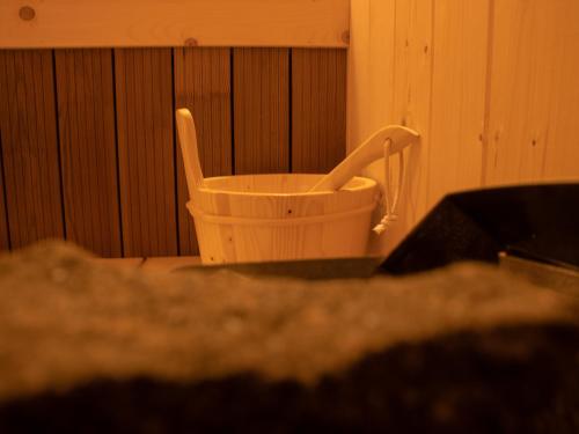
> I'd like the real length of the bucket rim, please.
roughly 26cm
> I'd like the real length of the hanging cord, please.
roughly 13cm
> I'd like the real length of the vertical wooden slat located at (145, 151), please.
roughly 35cm
